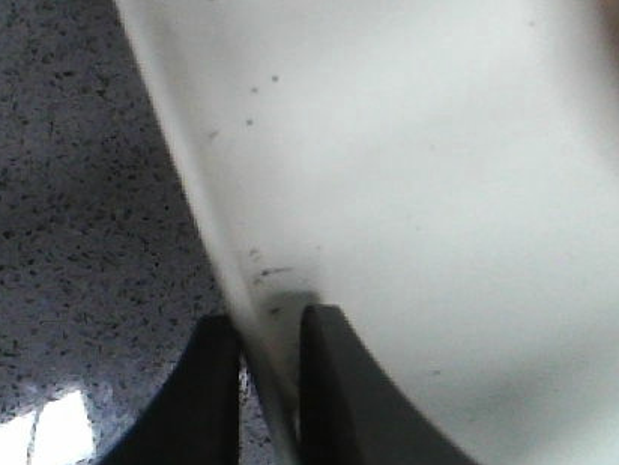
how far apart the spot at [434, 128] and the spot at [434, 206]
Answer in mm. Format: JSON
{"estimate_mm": 14}
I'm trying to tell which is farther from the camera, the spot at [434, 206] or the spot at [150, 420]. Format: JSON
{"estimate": "spot at [434, 206]"}
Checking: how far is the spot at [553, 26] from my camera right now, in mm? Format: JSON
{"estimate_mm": 131}
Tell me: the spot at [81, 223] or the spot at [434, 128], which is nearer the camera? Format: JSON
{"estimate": "spot at [434, 128]"}
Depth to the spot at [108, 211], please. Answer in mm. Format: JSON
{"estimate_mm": 239}
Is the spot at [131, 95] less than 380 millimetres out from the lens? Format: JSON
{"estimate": true}
